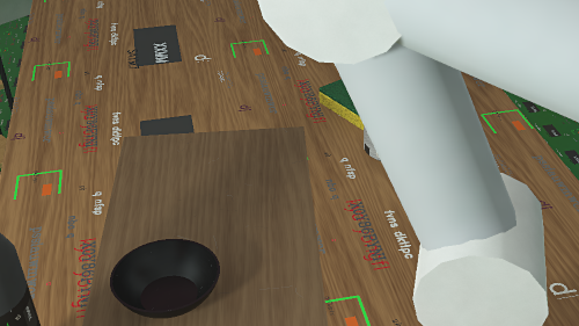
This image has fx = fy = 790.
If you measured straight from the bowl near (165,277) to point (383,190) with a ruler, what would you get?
31.7 cm

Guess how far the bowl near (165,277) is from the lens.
92.3 cm

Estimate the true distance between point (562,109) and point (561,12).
5.7 cm

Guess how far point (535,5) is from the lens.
43.8 cm

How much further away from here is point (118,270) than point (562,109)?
44.0 cm

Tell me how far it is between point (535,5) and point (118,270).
60.0 cm

